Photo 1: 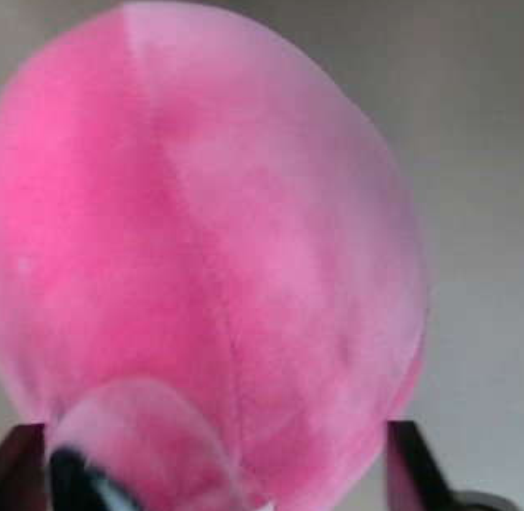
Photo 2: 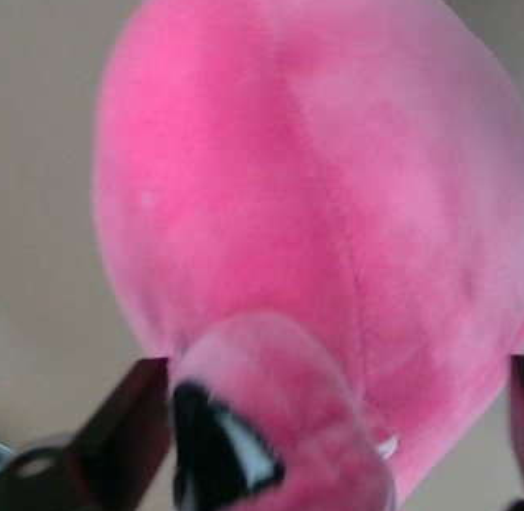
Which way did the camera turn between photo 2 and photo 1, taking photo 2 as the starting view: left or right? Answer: right
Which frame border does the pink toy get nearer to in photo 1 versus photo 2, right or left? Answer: left
